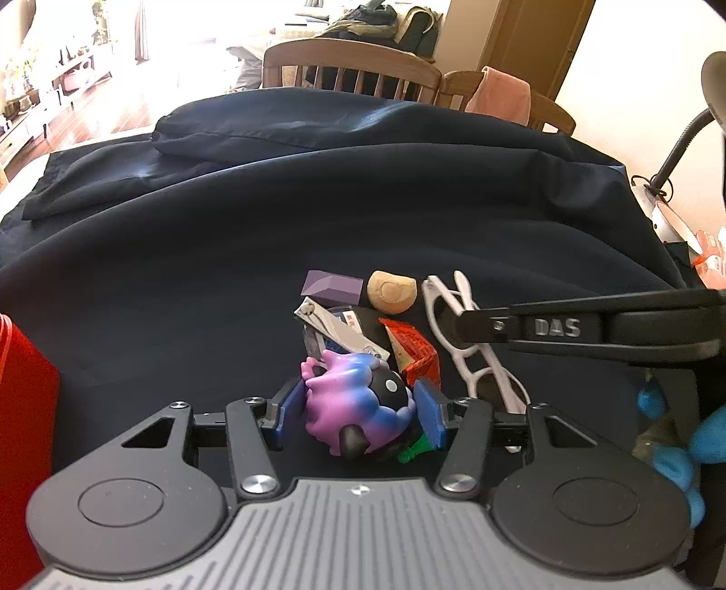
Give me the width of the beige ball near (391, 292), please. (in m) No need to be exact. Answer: 0.03 m.
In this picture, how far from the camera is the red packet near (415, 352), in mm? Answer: 187 mm.
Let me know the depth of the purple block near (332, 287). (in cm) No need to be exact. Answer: 21 cm.
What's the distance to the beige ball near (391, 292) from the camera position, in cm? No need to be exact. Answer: 21 cm.
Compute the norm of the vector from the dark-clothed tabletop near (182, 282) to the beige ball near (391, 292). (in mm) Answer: 139 mm.
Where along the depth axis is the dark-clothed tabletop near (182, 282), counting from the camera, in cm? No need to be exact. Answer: 21 cm.
